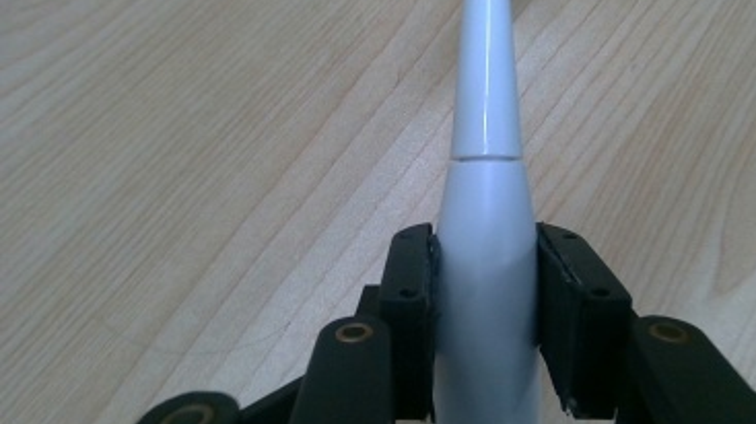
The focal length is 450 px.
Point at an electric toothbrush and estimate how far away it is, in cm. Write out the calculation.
Position in the image: (487, 196)
Edges: (437, 236), (534, 236)
Apparent size = 534 - 437 = 97 px
Actual size ≈ 2.1 cm
Distance = focal length × actual size / apparent size = 450 × 2.1 / 97 = 9.7 cm
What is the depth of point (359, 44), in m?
0.145
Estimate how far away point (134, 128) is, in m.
0.140
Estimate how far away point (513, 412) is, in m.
0.092
